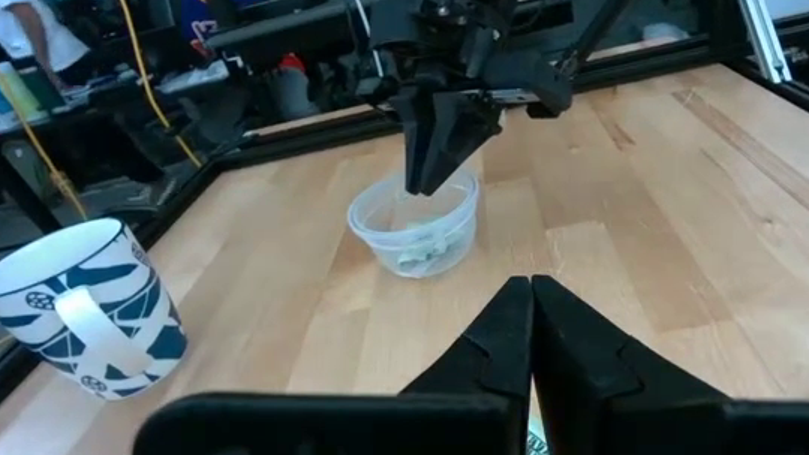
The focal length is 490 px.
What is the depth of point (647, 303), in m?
0.308
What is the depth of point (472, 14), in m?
0.332
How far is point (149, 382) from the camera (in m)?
0.340
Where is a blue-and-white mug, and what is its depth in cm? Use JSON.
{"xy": [81, 301], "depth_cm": 27.7}
